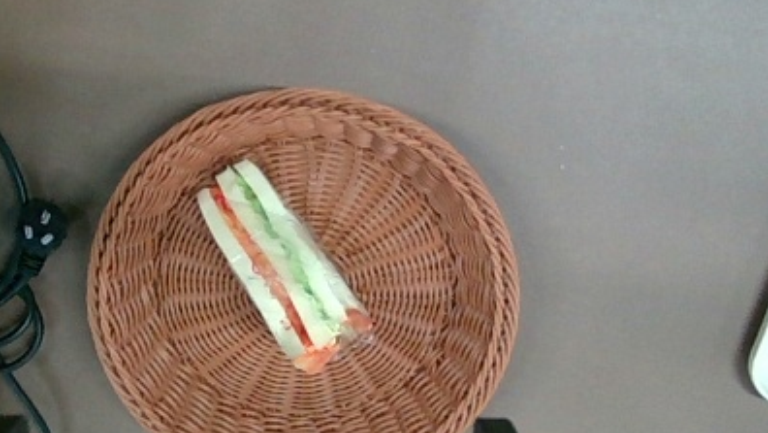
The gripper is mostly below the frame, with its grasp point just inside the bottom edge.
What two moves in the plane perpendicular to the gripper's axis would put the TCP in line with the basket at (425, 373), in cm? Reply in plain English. It's 9.8 cm to the right and 15.2 cm down in the gripper's frame.
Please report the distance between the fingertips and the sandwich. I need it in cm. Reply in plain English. 30.4 cm, roughly.
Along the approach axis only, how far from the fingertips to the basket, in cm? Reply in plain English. Around 37.8 cm to go.
